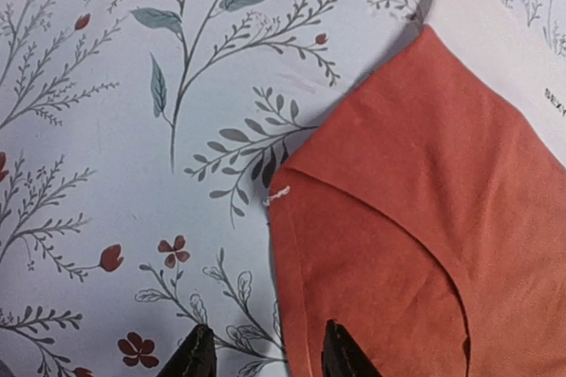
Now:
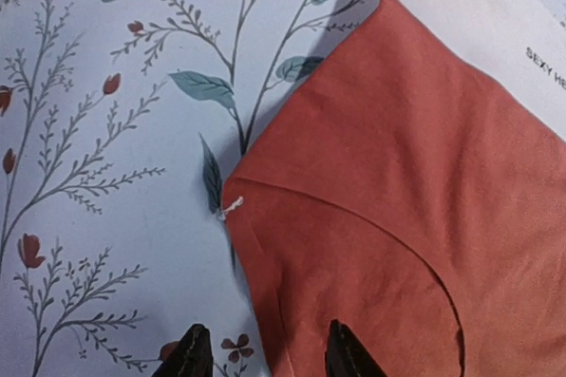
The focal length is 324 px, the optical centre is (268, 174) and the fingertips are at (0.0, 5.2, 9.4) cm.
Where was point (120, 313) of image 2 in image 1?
[66, 218]
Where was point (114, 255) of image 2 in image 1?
[68, 161]
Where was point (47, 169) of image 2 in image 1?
[20, 93]
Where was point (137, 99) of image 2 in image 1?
[101, 31]
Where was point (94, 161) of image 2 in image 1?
[60, 82]
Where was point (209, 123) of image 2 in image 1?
[159, 45]
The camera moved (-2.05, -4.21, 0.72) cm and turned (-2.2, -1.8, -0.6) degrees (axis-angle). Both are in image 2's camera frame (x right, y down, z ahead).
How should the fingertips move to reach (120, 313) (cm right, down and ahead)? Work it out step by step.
Match in image 1: (66, 218)
Lens distortion: too large to triangulate
Depth ≈ 11.1 cm
Right of the camera ≈ -5.9 cm
Down from the camera ≈ 5.5 cm
From the fingertips = (right, down, depth) − fingertips = (-5.9, 5.5, 11.1) − (0.0, 5.2, 9.4) = (-5.9, 0.3, 1.7) cm
Between the fingers? no
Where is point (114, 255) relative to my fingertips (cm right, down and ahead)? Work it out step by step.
Match in image 1: (68, 161)
Lens distortion: too large to triangulate
Depth ≈ 11.3 cm
Right of the camera ≈ -6.0 cm
Down from the camera ≈ 3.1 cm
From the fingertips = (right, down, depth) − fingertips = (-6.0, 3.1, 11.3) − (0.0, 5.2, 9.4) = (-6.0, -2.1, 1.9) cm
Between the fingers? no
